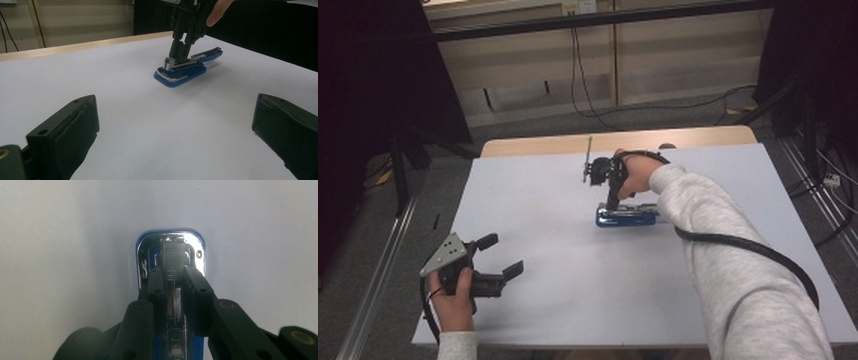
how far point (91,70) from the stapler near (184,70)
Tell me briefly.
~19.0 cm
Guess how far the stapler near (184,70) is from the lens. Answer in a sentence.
The camera is 34.4 cm from the stapler near (184,70).
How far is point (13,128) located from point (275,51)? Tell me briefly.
Just about 100.6 cm.
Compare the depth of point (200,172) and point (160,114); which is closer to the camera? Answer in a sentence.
Point (200,172) is closer.
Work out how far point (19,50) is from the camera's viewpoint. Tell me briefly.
Approximately 129.3 cm.
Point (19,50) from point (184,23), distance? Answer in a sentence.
My estimate is 153.9 cm.
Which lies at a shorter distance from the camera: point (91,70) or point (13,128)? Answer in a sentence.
It's point (13,128).
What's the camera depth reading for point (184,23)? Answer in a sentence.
The camera is 30.3 cm from point (184,23).
